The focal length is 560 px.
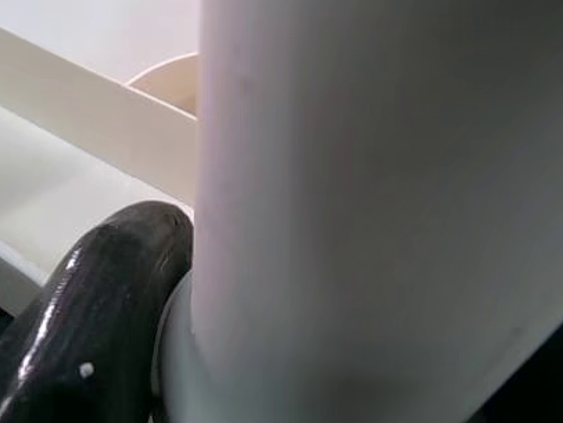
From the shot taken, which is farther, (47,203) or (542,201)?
(47,203)

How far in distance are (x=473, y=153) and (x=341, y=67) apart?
14 millimetres

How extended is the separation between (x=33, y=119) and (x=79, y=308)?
0.125 m

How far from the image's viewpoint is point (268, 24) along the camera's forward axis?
1.80 inches

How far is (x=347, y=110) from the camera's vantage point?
47 millimetres

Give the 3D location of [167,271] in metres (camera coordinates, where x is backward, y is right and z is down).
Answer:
(-0.072, -0.015, 0.008)

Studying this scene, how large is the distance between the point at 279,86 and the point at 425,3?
0.046 ft

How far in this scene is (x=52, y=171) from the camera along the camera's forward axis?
157mm

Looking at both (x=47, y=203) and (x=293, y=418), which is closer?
(x=293, y=418)

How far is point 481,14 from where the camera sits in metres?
0.041

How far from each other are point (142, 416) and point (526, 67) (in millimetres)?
54

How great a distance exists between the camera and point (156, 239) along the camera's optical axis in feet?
0.241

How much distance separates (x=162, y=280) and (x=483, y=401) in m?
0.039

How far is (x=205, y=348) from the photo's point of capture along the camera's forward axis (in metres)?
0.061

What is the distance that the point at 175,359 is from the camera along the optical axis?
0.216 ft

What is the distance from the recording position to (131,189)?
0.156m

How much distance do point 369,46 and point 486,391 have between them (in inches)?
1.57

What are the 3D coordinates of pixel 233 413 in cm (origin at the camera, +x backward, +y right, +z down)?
(-6.2, -0.5, 2.2)

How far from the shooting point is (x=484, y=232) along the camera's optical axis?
0.176 ft

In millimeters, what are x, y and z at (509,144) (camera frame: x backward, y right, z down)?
(-48, 19, -6)
